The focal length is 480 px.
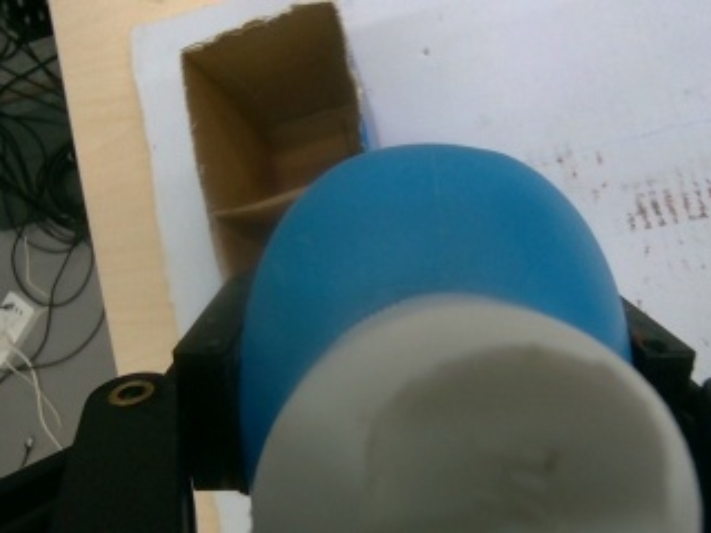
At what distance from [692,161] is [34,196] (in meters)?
1.32

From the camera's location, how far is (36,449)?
1277mm

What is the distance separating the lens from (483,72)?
415mm

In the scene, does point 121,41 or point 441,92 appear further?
point 121,41

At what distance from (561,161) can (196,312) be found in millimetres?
357

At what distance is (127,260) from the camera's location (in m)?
0.49

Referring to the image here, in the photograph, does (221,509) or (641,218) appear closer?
(641,218)

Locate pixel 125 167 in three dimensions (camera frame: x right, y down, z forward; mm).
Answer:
(-232, -100, 489)

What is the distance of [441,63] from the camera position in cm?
42.1

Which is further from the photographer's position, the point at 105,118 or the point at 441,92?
the point at 105,118

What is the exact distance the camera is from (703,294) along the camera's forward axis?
1.277ft

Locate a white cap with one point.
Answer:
(474, 427)

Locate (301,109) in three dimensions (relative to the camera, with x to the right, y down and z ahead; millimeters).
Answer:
(-47, -135, 417)

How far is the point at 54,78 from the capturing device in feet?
3.82

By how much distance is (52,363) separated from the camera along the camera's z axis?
1257 mm

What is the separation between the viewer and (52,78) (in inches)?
45.98

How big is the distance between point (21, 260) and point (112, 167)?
1.00m

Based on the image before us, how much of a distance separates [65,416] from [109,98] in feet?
3.53
